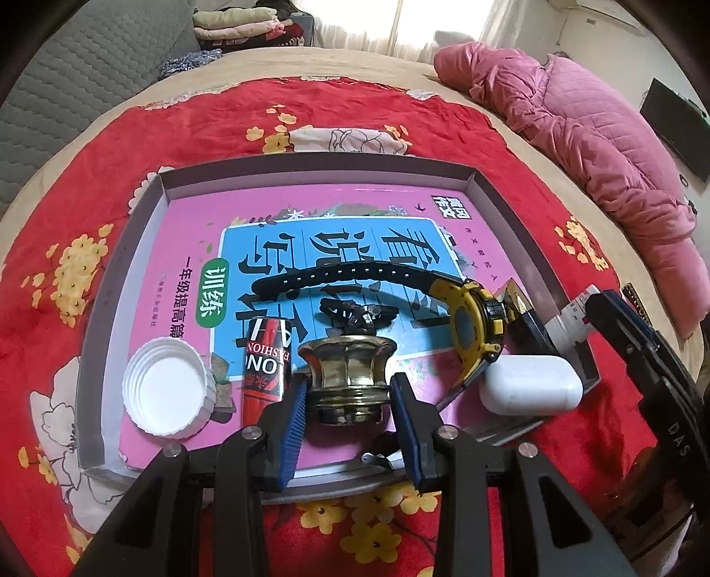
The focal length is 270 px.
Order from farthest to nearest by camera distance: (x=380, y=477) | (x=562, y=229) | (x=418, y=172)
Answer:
(x=562, y=229) → (x=418, y=172) → (x=380, y=477)

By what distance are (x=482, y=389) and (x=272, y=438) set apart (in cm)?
10.2

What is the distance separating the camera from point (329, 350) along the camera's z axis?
0.349ft

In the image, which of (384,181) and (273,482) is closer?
(273,482)

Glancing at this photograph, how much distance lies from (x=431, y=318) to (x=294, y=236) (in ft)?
0.353

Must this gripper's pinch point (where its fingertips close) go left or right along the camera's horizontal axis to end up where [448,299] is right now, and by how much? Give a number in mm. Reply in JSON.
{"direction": "right", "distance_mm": 54}

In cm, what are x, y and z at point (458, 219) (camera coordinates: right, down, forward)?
(9.5, -8.2, 22.2)

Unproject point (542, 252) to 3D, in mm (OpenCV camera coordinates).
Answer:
(151, -46, 175)

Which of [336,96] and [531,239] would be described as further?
[336,96]

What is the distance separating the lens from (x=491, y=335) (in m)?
0.119

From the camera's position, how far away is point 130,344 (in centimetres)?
12.4

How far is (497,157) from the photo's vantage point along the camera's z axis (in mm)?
339

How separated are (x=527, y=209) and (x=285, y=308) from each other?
1.027ft

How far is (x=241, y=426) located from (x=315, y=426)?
0.037m

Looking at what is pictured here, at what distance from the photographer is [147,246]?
156 millimetres

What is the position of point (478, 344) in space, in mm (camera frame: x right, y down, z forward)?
(62, 17, 123)

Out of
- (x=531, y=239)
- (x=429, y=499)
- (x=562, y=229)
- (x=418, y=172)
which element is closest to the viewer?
(x=429, y=499)

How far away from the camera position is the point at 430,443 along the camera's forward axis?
74 millimetres

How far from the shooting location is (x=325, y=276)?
151mm

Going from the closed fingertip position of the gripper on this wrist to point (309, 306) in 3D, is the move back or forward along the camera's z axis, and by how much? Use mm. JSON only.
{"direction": "forward", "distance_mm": 25}

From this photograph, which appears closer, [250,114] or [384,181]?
[384,181]

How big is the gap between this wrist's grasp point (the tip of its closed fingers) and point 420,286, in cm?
6.6

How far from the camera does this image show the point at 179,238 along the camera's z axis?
169 millimetres

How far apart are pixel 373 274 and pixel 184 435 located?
0.434 feet

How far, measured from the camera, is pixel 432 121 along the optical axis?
37.8 cm

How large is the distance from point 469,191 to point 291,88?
1.314 ft

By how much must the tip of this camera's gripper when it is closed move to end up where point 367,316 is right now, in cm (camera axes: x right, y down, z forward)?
(0.8, -3.1, 1.4)
